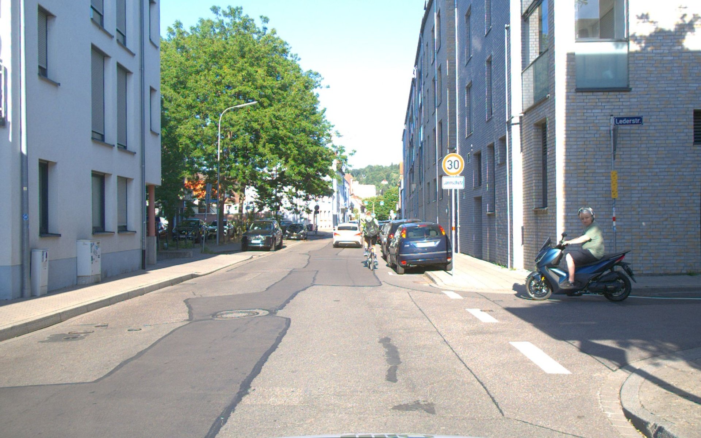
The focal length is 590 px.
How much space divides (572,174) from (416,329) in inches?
320

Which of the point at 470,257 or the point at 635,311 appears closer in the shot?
the point at 635,311

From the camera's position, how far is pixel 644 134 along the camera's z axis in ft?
46.8

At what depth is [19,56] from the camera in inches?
460

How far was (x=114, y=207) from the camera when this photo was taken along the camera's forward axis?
54.5ft

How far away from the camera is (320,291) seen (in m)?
12.4

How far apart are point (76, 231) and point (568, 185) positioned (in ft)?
39.1

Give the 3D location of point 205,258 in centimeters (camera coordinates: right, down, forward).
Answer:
(-620, 171, 2425)

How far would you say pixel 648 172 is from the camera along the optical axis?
14.2m

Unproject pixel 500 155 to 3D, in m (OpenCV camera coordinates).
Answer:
(4.64, -1.83, 18.96)

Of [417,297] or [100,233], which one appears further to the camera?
[100,233]

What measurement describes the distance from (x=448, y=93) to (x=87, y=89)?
19.0 metres

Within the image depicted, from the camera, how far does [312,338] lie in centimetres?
739

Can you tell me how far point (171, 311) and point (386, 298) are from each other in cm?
392

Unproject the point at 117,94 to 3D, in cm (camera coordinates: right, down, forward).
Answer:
(-684, -330, 1689)

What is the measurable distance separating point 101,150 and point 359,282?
25.3 ft

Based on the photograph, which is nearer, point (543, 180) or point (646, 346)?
point (646, 346)

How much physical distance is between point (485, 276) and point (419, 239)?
252 centimetres

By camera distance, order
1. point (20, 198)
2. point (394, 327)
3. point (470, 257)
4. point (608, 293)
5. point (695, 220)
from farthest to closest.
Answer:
point (470, 257), point (695, 220), point (20, 198), point (608, 293), point (394, 327)

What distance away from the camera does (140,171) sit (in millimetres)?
18791

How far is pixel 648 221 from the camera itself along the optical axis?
1423cm

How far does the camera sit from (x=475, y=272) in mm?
16494

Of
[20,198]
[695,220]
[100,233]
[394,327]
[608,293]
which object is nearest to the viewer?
[394,327]
